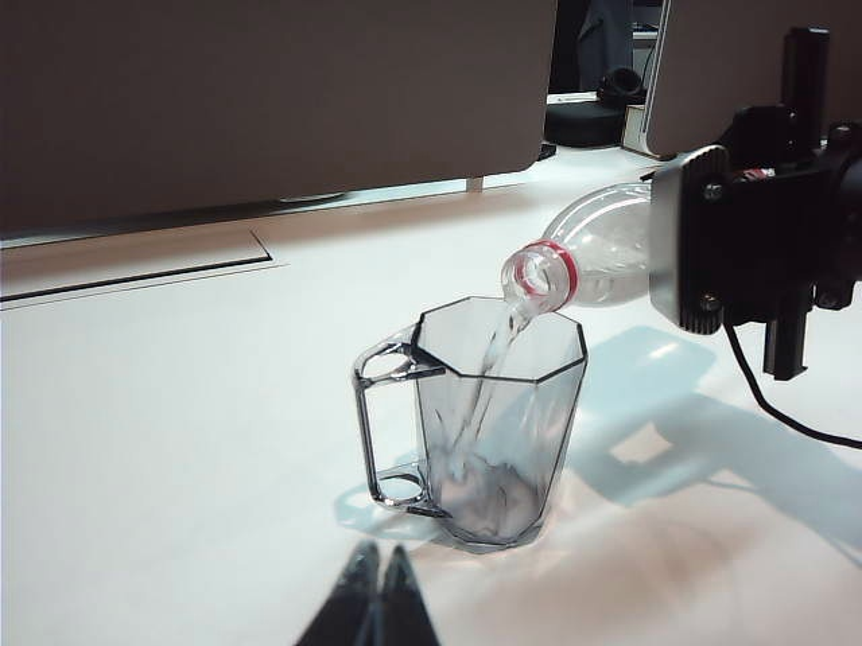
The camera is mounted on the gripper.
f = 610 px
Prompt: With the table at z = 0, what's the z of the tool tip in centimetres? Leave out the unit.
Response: 16.2

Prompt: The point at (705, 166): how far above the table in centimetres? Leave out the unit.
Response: 18.0

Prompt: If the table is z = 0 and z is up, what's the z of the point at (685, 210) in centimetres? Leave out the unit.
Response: 16.3

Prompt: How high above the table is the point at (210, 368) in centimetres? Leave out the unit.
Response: 0.0

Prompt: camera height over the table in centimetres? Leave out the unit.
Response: 24.1

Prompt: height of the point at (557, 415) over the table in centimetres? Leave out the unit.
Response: 7.9

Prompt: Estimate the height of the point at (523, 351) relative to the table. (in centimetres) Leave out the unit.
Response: 8.1

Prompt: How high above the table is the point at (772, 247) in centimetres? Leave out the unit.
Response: 14.6

